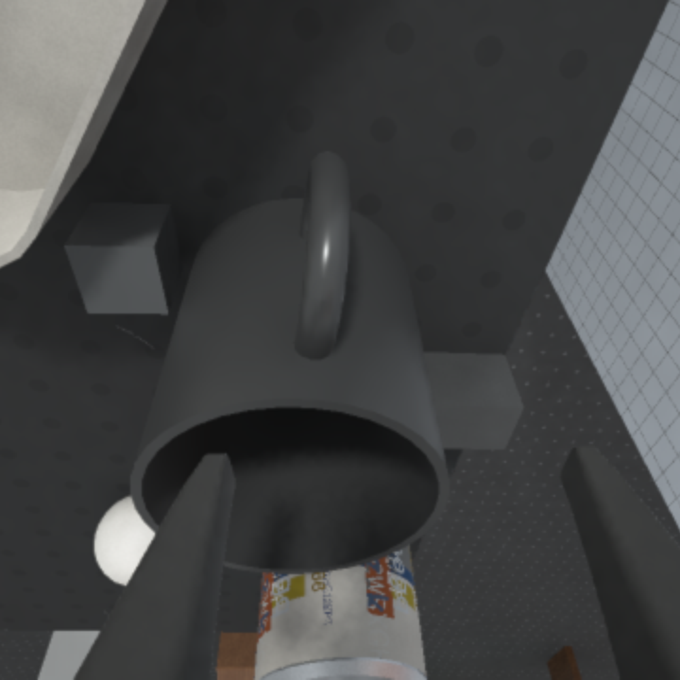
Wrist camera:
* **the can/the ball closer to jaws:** can
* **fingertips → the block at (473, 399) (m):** 0.130
